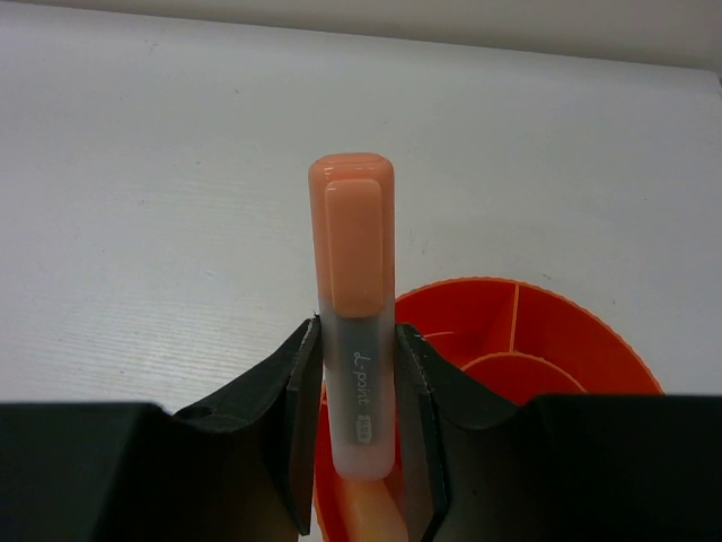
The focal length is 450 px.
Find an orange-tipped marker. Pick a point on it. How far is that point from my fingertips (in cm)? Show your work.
Where the fingertips would meet: at (357, 331), depth ≈ 14.9 cm
Orange-tipped marker: at (350, 185), depth ≈ 11.2 cm
Ahead = object depth - fingertip depth = 11.2 - 14.9 = -3.7 cm
Right of the fingertips ≈ -0.2 cm
Down from the fingertips ≈ -4.2 cm
Distance = sqrt(ahead^2 + right^2 + down^2) = sqrt((-3.7)^2 + (-0.2)^2 + (-4.2)^2) = 5.6 cm
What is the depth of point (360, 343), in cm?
13.0
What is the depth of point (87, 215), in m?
0.328
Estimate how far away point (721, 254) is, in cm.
32.6
